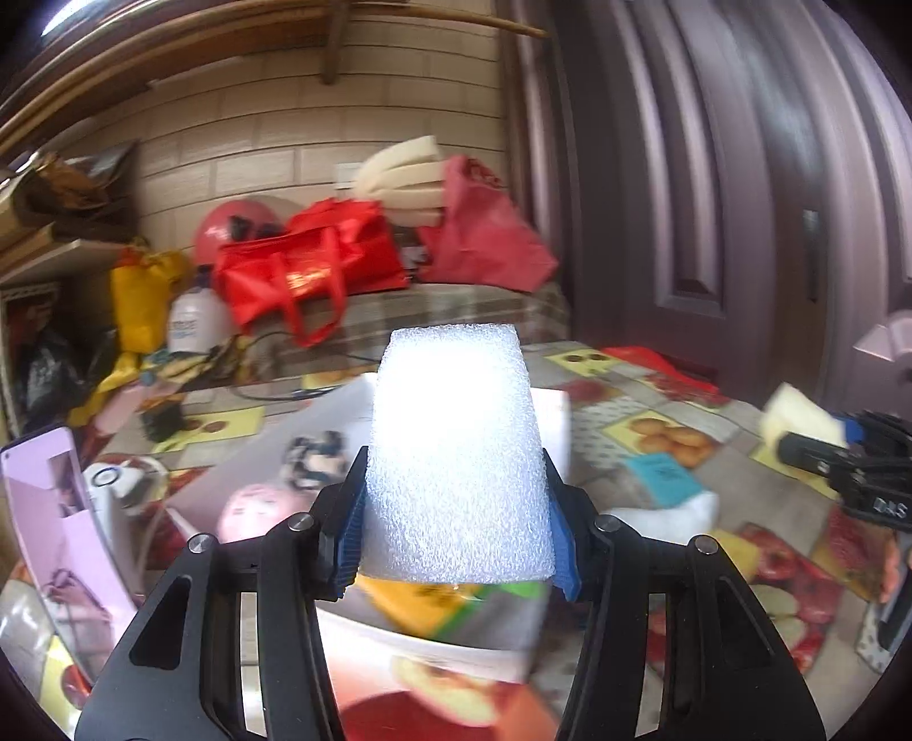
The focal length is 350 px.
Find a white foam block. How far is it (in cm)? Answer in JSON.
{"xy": [457, 497], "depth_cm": 9.2}
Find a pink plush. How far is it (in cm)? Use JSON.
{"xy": [255, 508], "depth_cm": 18.7}
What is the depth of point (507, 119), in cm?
93.2
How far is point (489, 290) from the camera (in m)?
0.76
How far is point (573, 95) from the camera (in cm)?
68.8
